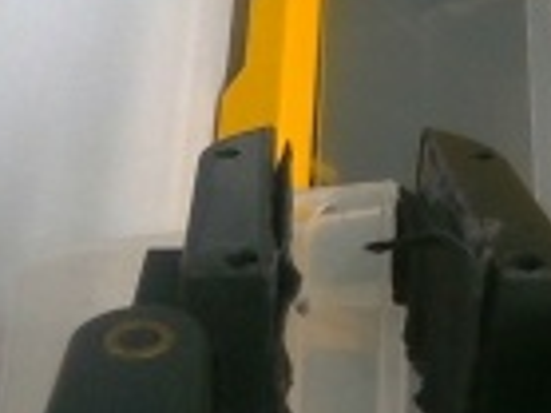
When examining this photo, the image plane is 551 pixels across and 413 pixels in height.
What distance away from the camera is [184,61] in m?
0.240

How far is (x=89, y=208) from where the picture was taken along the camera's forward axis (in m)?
0.208

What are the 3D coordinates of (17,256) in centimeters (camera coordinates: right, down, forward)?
(-5.7, 1.1, 18.9)

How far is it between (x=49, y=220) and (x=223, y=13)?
0.093 metres

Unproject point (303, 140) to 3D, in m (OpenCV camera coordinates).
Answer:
(0.008, -0.018, 0.240)

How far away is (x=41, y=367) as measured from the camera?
0.181m

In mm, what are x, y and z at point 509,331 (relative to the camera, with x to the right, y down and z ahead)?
(18, 9, 66)

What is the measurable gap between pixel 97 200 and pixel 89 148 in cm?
1.3

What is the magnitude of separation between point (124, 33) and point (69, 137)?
0.116ft

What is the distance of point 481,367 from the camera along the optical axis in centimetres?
6.8

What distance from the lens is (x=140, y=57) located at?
226 mm

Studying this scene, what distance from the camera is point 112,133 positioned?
21.6cm

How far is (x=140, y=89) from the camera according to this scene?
22.5cm

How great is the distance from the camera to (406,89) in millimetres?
230

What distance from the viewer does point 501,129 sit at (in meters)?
0.208
